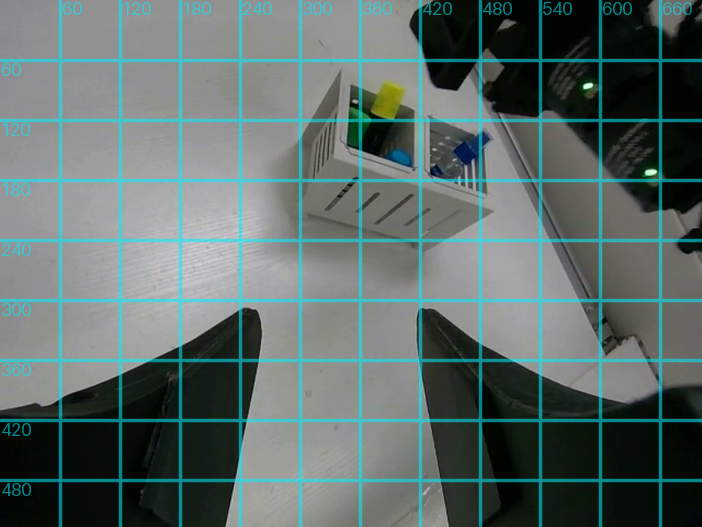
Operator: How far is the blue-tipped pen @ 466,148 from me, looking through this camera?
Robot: 474 millimetres, roughly.
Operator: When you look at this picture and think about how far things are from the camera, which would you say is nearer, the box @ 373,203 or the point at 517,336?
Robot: The box @ 373,203 is closest.
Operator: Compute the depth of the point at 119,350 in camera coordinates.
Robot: 381 millimetres, roughly.
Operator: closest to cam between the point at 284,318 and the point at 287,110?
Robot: The point at 284,318 is in front.
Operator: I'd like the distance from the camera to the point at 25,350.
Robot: Maybe 351 millimetres.
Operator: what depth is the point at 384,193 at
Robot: Looks like 439 millimetres.
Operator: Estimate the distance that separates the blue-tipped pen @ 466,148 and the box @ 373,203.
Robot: About 122 millimetres, straight-line.
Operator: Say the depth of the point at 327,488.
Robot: The camera is 423 millimetres from the point at 327,488.
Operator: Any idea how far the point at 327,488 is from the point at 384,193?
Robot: About 300 millimetres apart.
